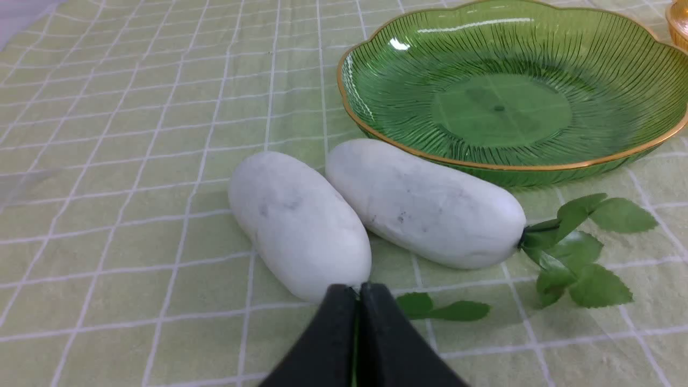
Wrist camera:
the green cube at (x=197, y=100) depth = not in frame
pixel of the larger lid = not visible
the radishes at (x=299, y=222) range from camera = 24 cm
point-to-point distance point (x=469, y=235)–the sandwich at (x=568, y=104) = not in frame
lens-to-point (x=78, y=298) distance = 28 cm
